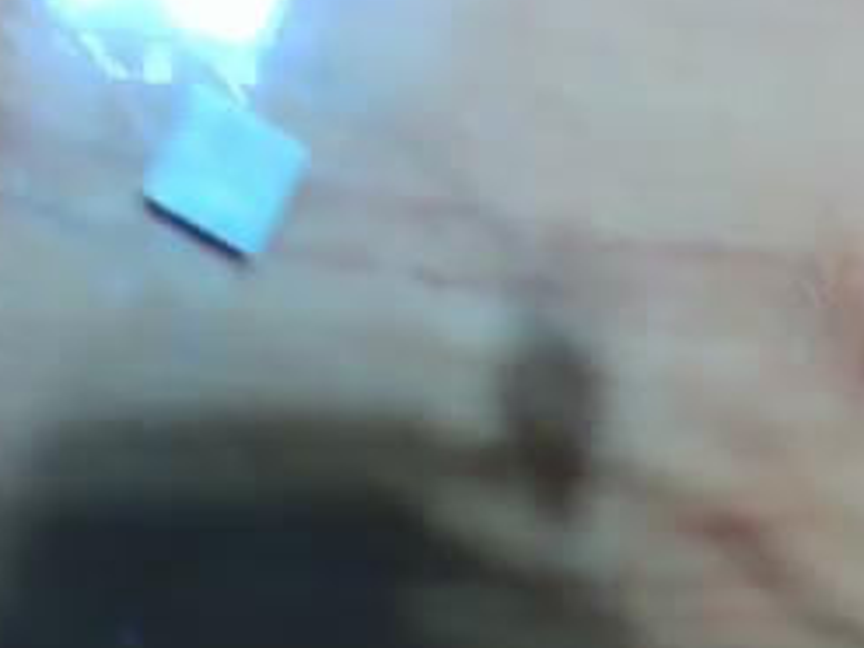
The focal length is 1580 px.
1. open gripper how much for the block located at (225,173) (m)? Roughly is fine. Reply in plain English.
The estimated width of the block located at (225,173) is 0.03m.
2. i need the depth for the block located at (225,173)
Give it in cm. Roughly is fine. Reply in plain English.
Relative to the camera, the block located at (225,173) sits at a depth of 39cm.
